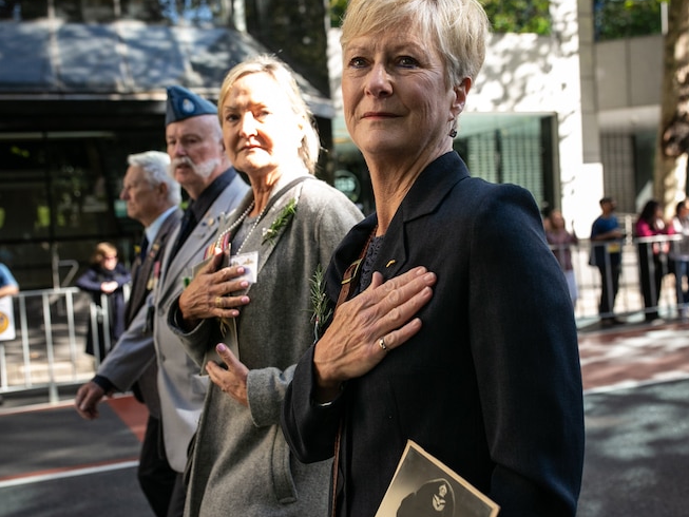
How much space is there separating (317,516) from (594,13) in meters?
23.4

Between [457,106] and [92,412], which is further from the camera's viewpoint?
[92,412]

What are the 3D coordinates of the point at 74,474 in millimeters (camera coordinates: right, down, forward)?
(-2022, 1616, 6788)

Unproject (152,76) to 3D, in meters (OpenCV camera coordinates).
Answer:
(-3.29, -3.12, 15.65)

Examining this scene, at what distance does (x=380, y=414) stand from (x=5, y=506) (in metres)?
5.30

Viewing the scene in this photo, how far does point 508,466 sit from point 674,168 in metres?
15.5

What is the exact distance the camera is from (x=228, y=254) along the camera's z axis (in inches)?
103

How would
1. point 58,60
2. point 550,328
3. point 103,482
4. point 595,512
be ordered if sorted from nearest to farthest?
point 550,328
point 595,512
point 103,482
point 58,60

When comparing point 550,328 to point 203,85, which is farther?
point 203,85

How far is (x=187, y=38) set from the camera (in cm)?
1673

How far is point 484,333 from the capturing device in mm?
1356

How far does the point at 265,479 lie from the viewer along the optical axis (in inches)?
91.6

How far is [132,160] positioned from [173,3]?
1324 centimetres

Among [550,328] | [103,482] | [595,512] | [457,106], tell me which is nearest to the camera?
[550,328]

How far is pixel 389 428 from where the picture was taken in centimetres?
149

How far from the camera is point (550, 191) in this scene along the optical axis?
2287 centimetres

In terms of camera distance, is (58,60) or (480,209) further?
(58,60)

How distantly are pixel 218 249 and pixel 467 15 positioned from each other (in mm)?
1297

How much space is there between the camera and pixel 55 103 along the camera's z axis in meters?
14.6

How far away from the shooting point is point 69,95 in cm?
1474

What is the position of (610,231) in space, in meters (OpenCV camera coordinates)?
(4.02, -0.41, 13.72)

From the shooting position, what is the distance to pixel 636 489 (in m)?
5.70

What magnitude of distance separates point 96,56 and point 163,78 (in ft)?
4.05
